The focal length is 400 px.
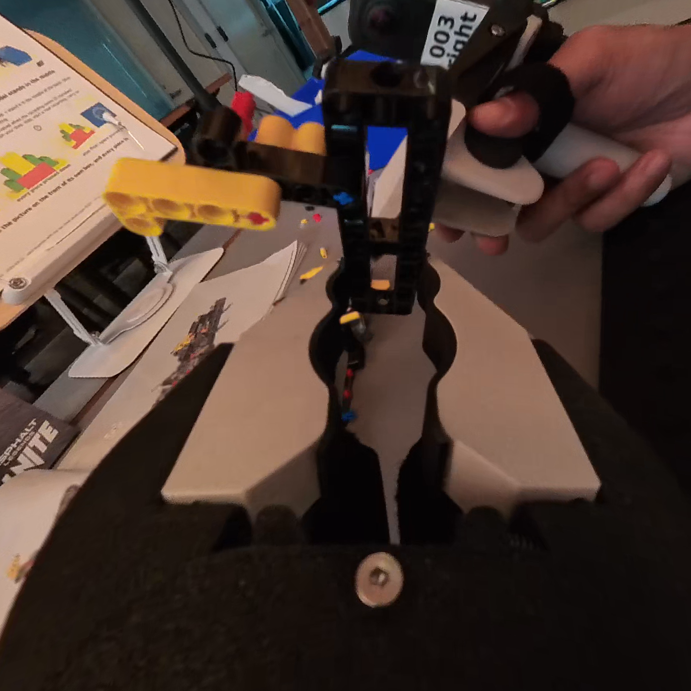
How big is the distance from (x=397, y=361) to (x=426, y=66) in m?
0.203

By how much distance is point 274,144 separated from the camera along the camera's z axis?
0.084m

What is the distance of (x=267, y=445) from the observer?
7.5 cm

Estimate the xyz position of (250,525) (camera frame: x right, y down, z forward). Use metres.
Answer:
(-0.014, 0.027, 0.069)

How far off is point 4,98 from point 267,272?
13.27 inches

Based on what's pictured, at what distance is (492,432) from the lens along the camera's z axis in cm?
7.3

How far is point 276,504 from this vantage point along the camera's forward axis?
0.069 meters

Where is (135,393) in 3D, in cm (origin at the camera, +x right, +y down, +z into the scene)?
(-20.5, 4.2, 43.7)

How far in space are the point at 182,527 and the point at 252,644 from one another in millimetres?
21

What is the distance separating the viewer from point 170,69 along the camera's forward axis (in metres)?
4.051

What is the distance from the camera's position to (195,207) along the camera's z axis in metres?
0.084

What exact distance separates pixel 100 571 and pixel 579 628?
0.198 feet

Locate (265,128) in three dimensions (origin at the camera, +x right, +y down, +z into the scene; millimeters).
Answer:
(-17, -47, 84)

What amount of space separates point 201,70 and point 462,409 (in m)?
5.485

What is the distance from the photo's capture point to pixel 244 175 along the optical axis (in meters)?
0.080

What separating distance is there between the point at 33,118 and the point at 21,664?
585 mm

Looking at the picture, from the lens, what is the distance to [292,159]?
0.083 metres

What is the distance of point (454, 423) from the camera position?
7.5 centimetres
